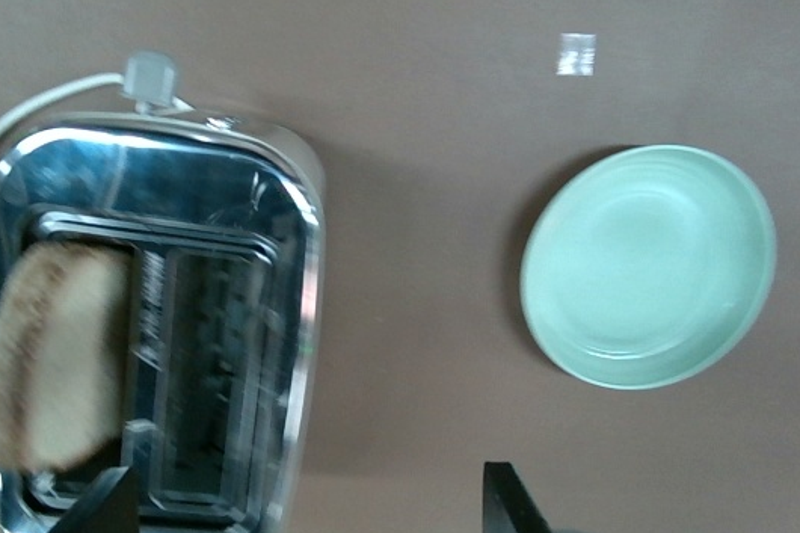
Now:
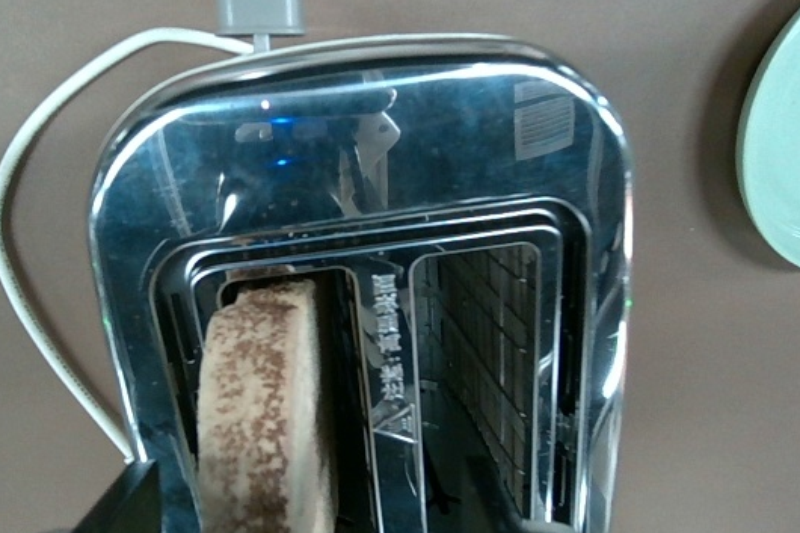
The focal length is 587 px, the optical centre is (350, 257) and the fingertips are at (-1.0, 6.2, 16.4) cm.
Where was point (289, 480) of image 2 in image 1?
[44, 337]
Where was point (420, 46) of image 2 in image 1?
[199, 133]
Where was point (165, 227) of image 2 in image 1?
[36, 194]
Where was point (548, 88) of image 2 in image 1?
[265, 173]
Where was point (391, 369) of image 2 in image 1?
[151, 315]
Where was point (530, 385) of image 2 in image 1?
[243, 356]
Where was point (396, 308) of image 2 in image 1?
[161, 279]
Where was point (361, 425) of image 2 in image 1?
[128, 346]
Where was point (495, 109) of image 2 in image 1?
[233, 178]
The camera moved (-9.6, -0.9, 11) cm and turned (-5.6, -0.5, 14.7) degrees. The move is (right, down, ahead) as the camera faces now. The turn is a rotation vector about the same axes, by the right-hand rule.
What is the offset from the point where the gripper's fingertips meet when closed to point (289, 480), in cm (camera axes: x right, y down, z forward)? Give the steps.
In image 1: (44, 337)
Lens distortion: small
Corrected for the turn = (44, 337) rotated by (5.6, 0.5, -14.7) degrees = (77, 352)
Parallax in x = 77 − 289 = -212 px
Pixels from centre = 77 − 350 = -273 px
Depth = (focal length × move right − pixels from centre × move ahead) / parallax = (587 × (-9.6) − (-273) × 11) / (-212) = (-5635.2 − (-3003)) / (-212) = -2632.2 / (-212) = 12.4 cm
Right of the camera = (x − centre x) × depth / focal length = (289 − 350) × 12.4 / 587 = -1.3 cm
Down from the camera = (y − centre y) × depth / focal length = (480 − 257) × 12.4 / 587 = 4.7 cm
Offset = (right, down, depth) − fingertips = (-1.3, 4.7, 12.4) − (-1.0, 6.2, 16.4) = (-0.3, -1.5, -4.0) cm
Would the fingertips close on that exact spot? maybe
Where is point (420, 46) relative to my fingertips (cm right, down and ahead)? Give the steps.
In image 1: (199, 133)
Lens distortion: small
Corrected for the turn = (199, 133) rotated by (5.6, 0.5, -14.7) degrees = (167, 116)
Parallax in x = 167 − 420 = -253 px
Pixels from centre = 167 − 350 = -183 px
Depth = (focal length × move right − pixels from centre × move ahead) / parallax = (587 × (-9.6) − (-183) × 11) / (-253) = (-5635.2 − (-2013)) / (-253) = -3622.2 / (-253) = 14.3 cm
Right of the camera = (x − centre x) × depth / focal length = (420 − 350) × 14.3 / 587 = 1.7 cm
Down from the camera = (y − centre y) × depth / focal length = (46 − 257) × 14.3 / 587 = -5.1 cm
Offset = (right, down, depth) − fingertips = (1.7, -5.1, 14.3) − (-1.0, 6.2, 16.4) = (2.7, -11.3, -2.1) cm
Would the fingertips close on that exact spot? no
